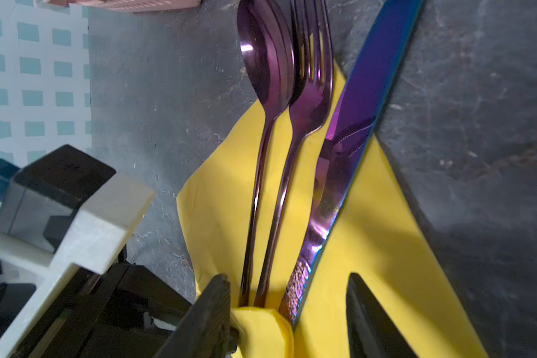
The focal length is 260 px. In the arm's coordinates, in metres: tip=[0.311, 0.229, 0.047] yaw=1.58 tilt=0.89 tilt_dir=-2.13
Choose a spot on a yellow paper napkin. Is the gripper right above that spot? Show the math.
Yellow paper napkin: pixel (376, 246)
Spot straight below the gripper: (337, 261)
Offset right in the image: about 0.018 m
Offset up in the image: about 0.012 m
Image right, in the arm's axes = (cos(yaw), sin(yaw)) = (cos(1.58), sin(1.58)) = (-0.009, 1.000)
Image up, in the arm's axes = (-sin(yaw), cos(yaw)) = (-1.000, -0.009)
Move = offset right * image right + offset up * image up = 0.018 * (-0.009, 1.000) + 0.012 * (-1.000, -0.009) = (-0.012, 0.018) m
New position = tip + move = (0.311, 0.229) + (-0.012, 0.018) = (0.299, 0.247) m
Distance to move = sqrt((-0.012)^2 + 0.018^2) = 0.022 m
Lined up (within 0.02 m)? 0.022 >= 0.02, so no
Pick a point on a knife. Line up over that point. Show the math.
Knife: pixel (371, 79)
Spot straight below the gripper: (337, 261)
Offset right in the image: about 0.017 m
Offset up in the image: about 0.073 m
Image right, in the arm's axes = (cos(yaw), sin(yaw)) = (cos(1.58), sin(1.58)) = (-0.009, 1.000)
Image up, in the arm's axes = (-sin(yaw), cos(yaw)) = (-1.000, -0.009)
Move = offset right * image right + offset up * image up = 0.017 * (-0.009, 1.000) + 0.073 * (-1.000, -0.009) = (-0.073, 0.016) m
New position = tip + move = (0.311, 0.229) + (-0.073, 0.016) = (0.238, 0.245) m
Distance to move = sqrt((-0.073)^2 + 0.016^2) = 0.075 m
Lined up already (within 0.02 m)? 0.075 >= 0.02, so no
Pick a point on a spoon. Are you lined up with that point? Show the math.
Spoon: pixel (266, 45)
Spot straight below the gripper: (337, 261)
Offset right in the image: about -0.024 m
Offset up in the image: about 0.090 m
Image right, in the arm's axes = (cos(yaw), sin(yaw)) = (cos(1.58), sin(1.58)) = (-0.009, 1.000)
Image up, in the arm's axes = (-sin(yaw), cos(yaw)) = (-1.000, -0.009)
Move = offset right * image right + offset up * image up = -0.024 * (-0.009, 1.000) + 0.090 * (-1.000, -0.009) = (-0.090, -0.025) m
New position = tip + move = (0.311, 0.229) + (-0.090, -0.025) = (0.221, 0.204) m
Distance to move = sqrt((-0.090)^2 + (-0.025)^2) = 0.093 m
Lined up (within 0.02 m)? 0.093 >= 0.02, so no
